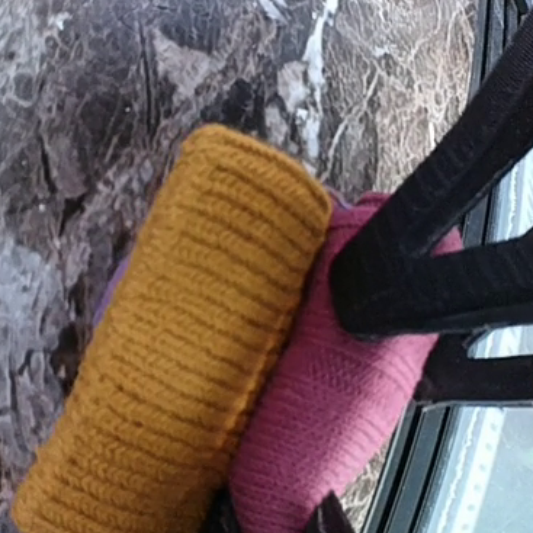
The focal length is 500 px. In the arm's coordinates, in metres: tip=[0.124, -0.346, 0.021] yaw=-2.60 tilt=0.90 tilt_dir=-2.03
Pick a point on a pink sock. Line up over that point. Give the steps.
Pink sock: at (339, 392)
Where the gripper would land: (225, 482)
Offset right in the image: about -0.001 m
Offset up in the image: about 0.026 m
Image right, in the arm's axes = (cos(yaw), sin(yaw)) = (cos(-2.60), sin(-2.60)) = (-0.857, -0.516)
Image up, in the arm's axes = (-sin(yaw), cos(yaw)) = (0.516, -0.857)
Move = offset right * image right + offset up * image up = -0.001 * (-0.857, -0.516) + 0.026 * (0.516, -0.857) = (0.014, -0.022) m
Target = tip + move = (0.124, -0.346) + (0.014, -0.022) = (0.138, -0.368) m
Length of the move = sqrt(0.014^2 + (-0.022)^2) = 0.026 m
Lined up to begin with (within 0.02 m)? 0.026 >= 0.02, so no
